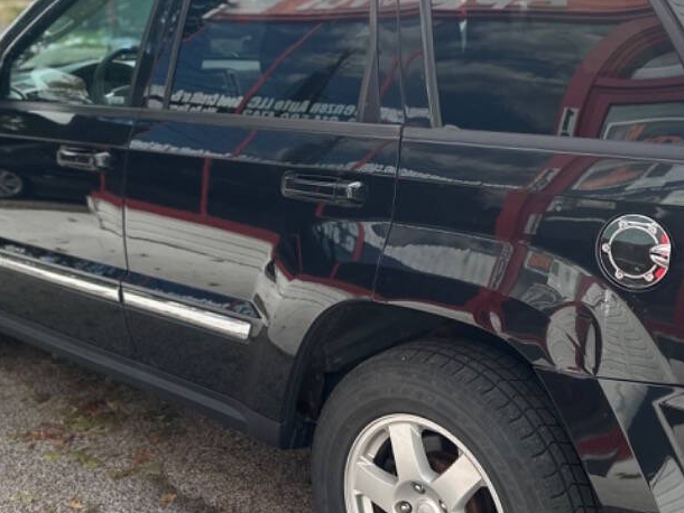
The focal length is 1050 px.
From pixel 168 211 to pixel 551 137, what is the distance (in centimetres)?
130

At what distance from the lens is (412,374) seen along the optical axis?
2544 millimetres

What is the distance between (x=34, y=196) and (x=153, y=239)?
0.71m

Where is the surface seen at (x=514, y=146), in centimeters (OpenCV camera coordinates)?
(39, -25, 236)

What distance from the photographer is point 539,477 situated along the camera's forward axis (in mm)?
2341

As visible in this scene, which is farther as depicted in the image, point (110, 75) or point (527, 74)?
point (110, 75)

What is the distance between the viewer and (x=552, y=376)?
2.30m

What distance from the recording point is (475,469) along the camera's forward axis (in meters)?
2.48

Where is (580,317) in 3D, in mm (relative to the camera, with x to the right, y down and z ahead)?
(509, 130, 2227)

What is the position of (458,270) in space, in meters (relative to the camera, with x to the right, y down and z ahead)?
(0.27, 0.03, 2.40)

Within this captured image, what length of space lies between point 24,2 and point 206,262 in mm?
28752

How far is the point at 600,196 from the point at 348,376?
2.97 ft

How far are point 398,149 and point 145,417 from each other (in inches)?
80.7

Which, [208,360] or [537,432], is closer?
[537,432]

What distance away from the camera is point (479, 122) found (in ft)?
8.05

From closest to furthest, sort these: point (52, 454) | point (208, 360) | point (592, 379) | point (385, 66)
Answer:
point (592, 379)
point (385, 66)
point (208, 360)
point (52, 454)

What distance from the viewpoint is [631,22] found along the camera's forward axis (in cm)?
222

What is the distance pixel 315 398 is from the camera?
304 cm

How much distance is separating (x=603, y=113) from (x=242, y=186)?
1066mm

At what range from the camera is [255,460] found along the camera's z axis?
12.4 ft

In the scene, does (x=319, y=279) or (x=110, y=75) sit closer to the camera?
(x=319, y=279)

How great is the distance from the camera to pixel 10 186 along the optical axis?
3.82m

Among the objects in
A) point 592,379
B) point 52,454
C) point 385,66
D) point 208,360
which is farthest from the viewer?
point 52,454
